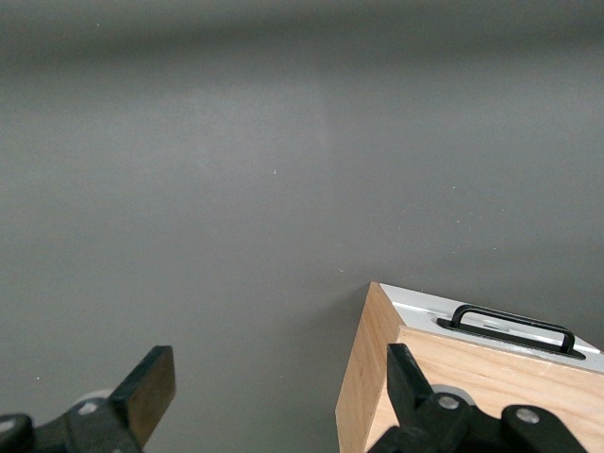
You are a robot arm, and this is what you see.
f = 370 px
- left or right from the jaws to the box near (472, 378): Right
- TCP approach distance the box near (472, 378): 263 mm
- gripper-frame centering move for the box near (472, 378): 212 mm right, 140 mm down
